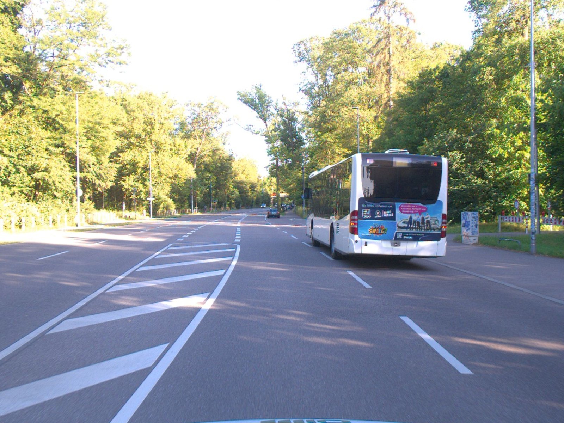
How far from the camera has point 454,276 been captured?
43.2ft

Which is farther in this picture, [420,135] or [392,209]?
[420,135]

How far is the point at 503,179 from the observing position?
133ft

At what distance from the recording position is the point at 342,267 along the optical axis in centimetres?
1481

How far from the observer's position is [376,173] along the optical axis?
13.7m

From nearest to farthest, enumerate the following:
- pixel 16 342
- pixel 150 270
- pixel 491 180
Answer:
pixel 16 342 → pixel 150 270 → pixel 491 180

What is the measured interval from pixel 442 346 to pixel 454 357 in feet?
1.78

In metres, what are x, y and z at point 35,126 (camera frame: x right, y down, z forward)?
(-18.64, -6.15, 42.76)

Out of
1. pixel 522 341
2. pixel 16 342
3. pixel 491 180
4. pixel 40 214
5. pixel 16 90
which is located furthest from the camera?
pixel 16 90

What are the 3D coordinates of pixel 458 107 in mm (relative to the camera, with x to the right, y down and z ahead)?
(13371, -7527, 43291)

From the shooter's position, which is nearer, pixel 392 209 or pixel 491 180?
pixel 392 209

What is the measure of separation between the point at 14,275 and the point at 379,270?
8446 millimetres

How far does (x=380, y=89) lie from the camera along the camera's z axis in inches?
2769

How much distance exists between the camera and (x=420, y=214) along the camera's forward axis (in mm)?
13811

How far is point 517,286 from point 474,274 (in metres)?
2.06

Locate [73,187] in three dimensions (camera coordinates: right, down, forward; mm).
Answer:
(-19671, -2153, 53407)

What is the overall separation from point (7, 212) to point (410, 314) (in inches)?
1157

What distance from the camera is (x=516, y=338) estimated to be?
6.90 m

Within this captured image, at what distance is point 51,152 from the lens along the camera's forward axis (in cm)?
4514

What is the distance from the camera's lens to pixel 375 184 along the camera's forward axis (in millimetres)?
13771

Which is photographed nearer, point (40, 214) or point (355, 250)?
point (355, 250)

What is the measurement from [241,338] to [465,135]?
40669mm

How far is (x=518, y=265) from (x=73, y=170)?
1774 inches
